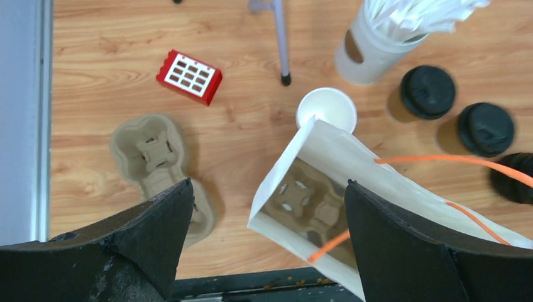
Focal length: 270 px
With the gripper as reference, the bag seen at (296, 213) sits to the right.
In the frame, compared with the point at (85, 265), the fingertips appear higher.
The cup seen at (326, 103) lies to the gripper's right.
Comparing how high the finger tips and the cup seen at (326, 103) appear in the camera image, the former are lower.
